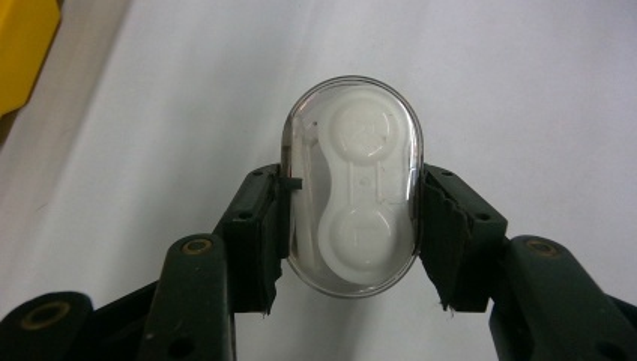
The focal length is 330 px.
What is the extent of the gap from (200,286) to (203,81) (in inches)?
4.94

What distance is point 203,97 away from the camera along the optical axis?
0.515 feet

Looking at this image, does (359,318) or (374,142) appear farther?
(359,318)

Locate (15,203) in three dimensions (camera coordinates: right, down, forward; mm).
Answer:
(-143, 11, 152)

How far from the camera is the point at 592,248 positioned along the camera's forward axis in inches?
5.46

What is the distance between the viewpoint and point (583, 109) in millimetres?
148

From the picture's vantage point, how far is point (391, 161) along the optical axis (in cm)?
8.0

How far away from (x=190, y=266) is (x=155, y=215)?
0.10 meters

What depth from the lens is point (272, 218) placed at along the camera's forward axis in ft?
0.27

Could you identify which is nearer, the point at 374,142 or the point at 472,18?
the point at 374,142

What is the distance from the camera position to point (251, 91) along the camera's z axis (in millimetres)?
157

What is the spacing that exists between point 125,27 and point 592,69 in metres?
0.23

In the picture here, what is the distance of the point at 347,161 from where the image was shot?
7.9 centimetres

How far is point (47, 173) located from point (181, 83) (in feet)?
0.25

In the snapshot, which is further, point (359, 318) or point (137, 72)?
point (137, 72)

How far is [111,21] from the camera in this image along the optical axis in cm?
16.6

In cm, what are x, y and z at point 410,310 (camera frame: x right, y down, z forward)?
(3.9, 5.5, 13.8)

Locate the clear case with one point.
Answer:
(350, 184)
